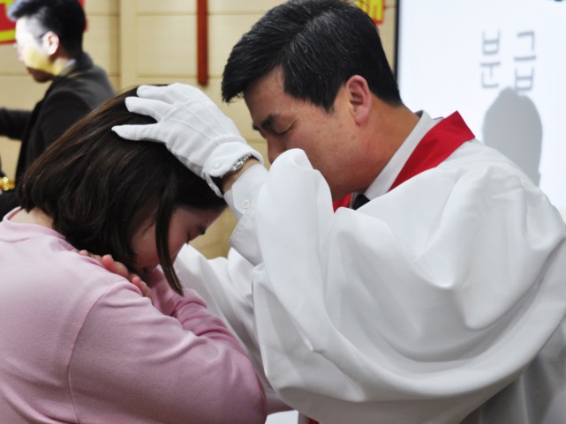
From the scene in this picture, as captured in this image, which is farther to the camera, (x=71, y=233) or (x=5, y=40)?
(x=5, y=40)

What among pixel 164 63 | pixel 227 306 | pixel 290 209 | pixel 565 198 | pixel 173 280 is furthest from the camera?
pixel 164 63

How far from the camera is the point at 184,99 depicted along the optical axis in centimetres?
120

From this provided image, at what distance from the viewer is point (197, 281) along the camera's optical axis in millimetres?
1531

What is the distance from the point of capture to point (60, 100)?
8.36ft

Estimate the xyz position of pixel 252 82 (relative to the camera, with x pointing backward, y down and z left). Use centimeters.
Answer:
(-140, -21, 5)

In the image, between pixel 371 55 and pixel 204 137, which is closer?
pixel 204 137

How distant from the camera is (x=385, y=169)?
4.66 feet

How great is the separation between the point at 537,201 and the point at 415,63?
2.35 m

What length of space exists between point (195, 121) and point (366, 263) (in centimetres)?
34

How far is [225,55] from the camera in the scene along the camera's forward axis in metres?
4.69

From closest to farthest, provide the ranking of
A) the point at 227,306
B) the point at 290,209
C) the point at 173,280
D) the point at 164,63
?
1. the point at 290,209
2. the point at 173,280
3. the point at 227,306
4. the point at 164,63

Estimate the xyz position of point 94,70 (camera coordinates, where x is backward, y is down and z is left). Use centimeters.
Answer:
(-272, -46, 61)

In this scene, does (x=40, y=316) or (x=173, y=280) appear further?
(x=173, y=280)

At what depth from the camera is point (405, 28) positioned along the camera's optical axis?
3503mm

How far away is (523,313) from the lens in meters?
1.03

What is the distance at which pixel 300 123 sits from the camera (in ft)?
4.49

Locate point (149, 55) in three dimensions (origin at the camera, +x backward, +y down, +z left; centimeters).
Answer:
(-481, -89, 76)

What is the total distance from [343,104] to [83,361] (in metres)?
0.59

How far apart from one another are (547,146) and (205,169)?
1685mm

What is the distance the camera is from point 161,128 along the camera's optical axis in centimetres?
116

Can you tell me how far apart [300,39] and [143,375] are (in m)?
0.61

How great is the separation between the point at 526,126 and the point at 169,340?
6.07ft
